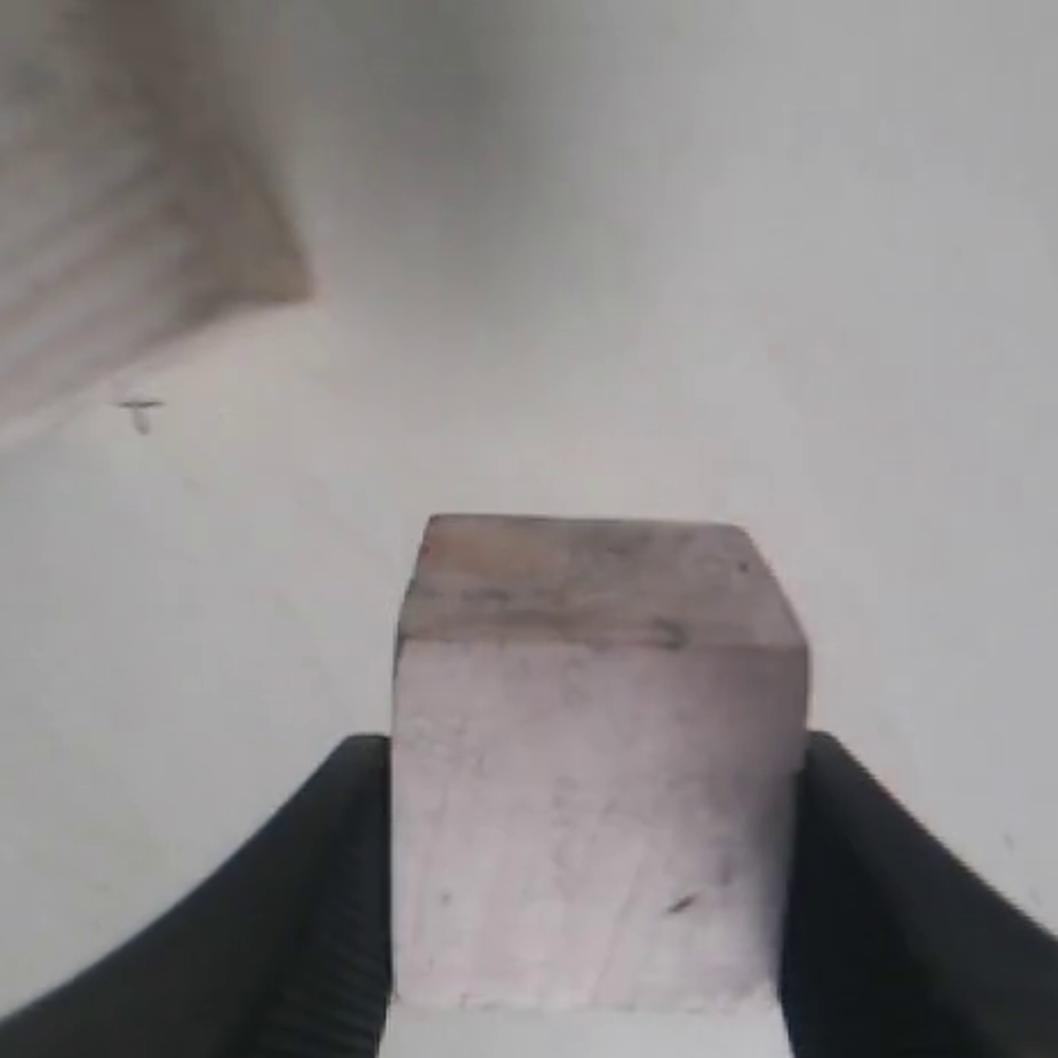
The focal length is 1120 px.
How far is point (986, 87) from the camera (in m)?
0.173
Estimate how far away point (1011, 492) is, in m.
0.187
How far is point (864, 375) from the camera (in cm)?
18.3
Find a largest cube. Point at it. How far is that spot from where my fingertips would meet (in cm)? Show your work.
Where the fingertips would meet: pixel (576, 804), depth ~ 12.0 cm
Largest cube: pixel (602, 686), depth ~ 9.1 cm
Forward = object depth - fingertip depth = 9.1 - 12.0 = -2.9 cm
Right of the fingertips ~ 0.2 cm
Down from the fingertips ~ -1.7 cm
Total distance = sqrt(forward**2 + right**2 + down**2) = sqrt((-2.9)**2 + 0.2**2 + (-1.7)**2) = 3.4 cm
